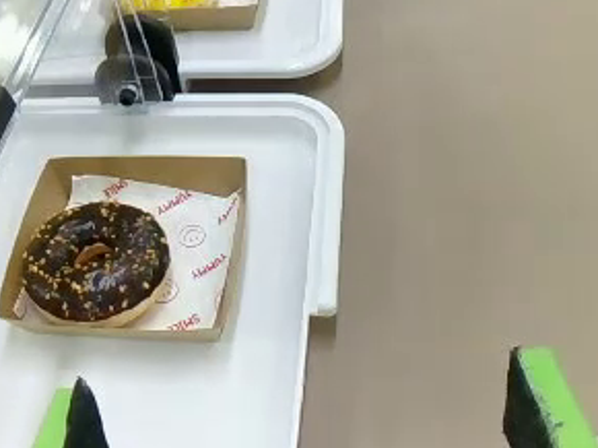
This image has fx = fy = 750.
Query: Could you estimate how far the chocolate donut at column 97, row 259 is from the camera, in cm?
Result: 45.2
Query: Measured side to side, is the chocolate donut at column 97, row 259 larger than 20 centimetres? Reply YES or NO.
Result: NO
